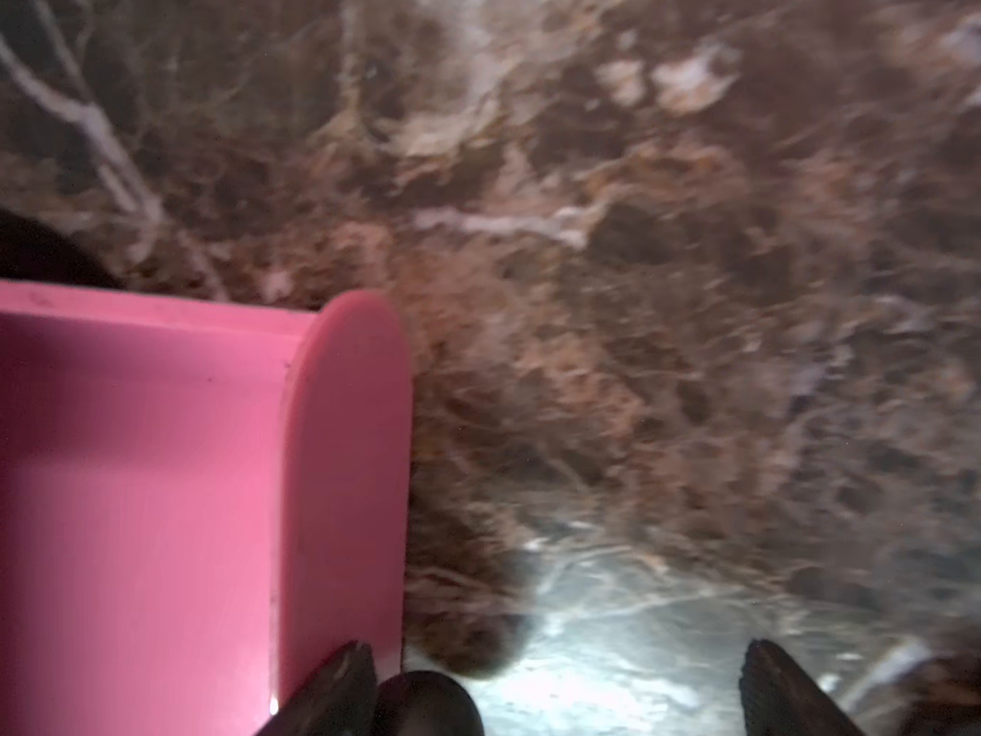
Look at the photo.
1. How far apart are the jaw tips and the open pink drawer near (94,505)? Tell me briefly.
12.3 centimetres from the fingertips.
